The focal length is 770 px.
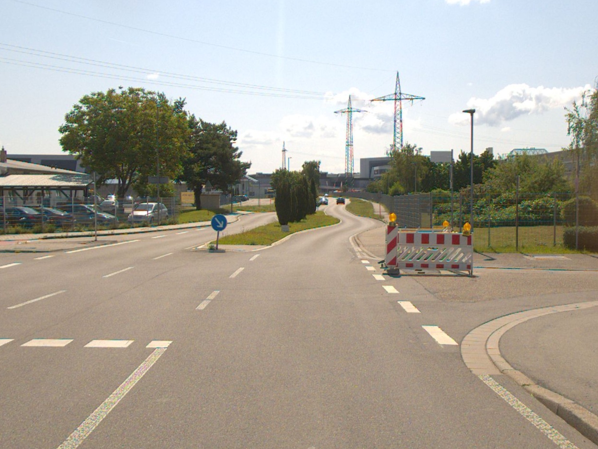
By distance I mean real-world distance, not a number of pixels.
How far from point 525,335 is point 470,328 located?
86 centimetres

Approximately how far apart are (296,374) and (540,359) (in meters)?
2.68

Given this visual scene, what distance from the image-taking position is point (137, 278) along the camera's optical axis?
17476 millimetres

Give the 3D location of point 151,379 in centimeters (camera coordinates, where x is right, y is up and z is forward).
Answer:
(-137, -137, 723)

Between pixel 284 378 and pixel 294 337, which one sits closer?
pixel 284 378

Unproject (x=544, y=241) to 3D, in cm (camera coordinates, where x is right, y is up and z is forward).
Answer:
(960, -65, 3007)

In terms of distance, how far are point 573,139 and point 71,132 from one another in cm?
4619

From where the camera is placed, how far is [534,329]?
10503mm

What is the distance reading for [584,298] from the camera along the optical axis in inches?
570

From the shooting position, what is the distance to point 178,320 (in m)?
11.0

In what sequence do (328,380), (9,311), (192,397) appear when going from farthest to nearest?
1. (9,311)
2. (328,380)
3. (192,397)

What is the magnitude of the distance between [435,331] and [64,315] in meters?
5.43

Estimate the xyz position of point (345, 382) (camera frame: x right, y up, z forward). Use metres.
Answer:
(0.44, -1.40, 7.21)

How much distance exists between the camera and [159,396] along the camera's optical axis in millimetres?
6578

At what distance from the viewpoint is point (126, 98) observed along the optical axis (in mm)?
66843

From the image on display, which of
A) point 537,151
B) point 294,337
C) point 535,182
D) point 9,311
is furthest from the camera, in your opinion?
point 537,151

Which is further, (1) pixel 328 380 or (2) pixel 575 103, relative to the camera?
(2) pixel 575 103

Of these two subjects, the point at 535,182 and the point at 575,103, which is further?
the point at 535,182

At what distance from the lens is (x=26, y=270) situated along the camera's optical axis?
20121mm

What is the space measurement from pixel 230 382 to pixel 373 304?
648 cm

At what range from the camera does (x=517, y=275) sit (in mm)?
19443

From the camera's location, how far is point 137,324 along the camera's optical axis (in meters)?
10.7

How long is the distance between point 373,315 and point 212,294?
3864 mm
